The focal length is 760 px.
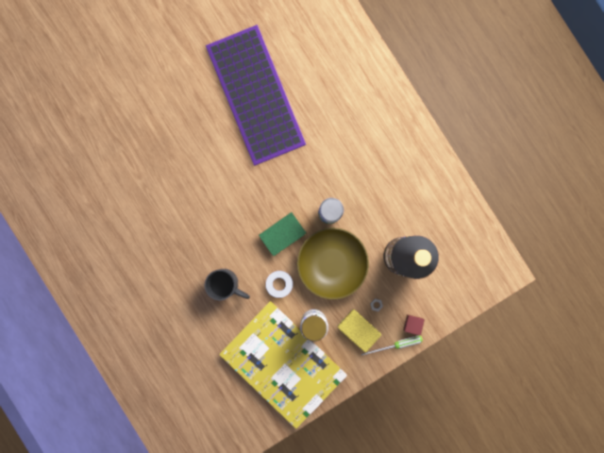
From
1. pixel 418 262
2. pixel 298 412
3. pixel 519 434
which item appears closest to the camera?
pixel 418 262

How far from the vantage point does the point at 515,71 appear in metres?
2.703

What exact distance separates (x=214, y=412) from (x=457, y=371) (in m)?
1.194

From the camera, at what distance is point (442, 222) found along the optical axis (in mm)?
1757

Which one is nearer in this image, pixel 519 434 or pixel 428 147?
pixel 428 147

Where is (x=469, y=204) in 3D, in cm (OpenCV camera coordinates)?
(38.7, -5.1, 175.7)

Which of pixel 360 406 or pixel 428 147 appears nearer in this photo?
pixel 428 147

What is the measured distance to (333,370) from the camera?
1725mm

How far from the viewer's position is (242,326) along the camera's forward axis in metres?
1.752

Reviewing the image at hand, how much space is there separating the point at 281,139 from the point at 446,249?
45.7cm

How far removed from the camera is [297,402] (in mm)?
1724

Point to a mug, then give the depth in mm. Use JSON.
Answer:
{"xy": [223, 285], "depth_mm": 1751}

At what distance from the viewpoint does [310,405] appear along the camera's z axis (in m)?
1.723

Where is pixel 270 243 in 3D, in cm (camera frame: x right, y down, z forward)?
(-7.2, 4.0, 172.7)

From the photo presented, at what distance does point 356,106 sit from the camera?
5.790 feet

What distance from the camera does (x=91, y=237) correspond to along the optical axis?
1759 mm

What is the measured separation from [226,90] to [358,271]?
51.5 centimetres

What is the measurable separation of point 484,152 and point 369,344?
1216 millimetres
